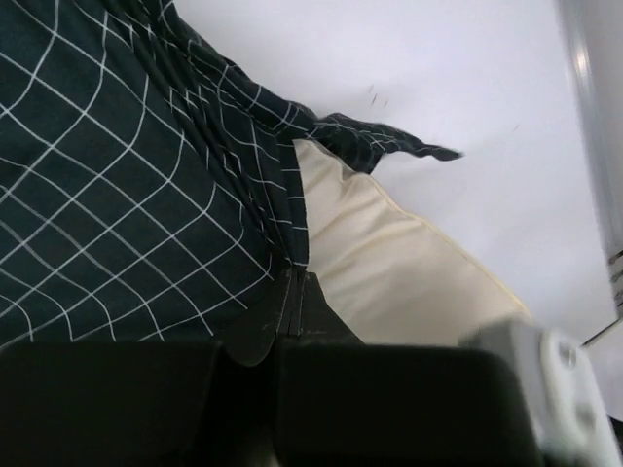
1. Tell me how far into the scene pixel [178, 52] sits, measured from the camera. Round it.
Roughly 29 centimetres.
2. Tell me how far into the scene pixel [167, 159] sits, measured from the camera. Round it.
Roughly 27 centimetres.
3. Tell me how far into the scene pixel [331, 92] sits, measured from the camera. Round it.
Roughly 37 centimetres.
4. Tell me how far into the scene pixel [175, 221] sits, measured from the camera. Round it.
Roughly 28 centimetres.
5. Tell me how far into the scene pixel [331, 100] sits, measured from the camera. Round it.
Roughly 37 centimetres.
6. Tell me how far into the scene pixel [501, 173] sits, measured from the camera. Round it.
Roughly 46 centimetres.
